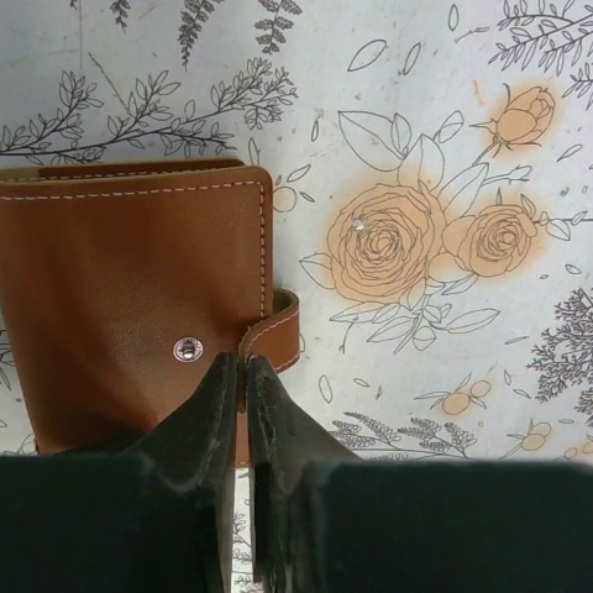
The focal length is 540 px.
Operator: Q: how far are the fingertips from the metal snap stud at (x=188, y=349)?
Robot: 18 mm
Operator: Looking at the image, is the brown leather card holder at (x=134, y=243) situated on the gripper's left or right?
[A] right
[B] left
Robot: B
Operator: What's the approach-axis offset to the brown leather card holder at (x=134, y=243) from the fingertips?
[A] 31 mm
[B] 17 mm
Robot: B
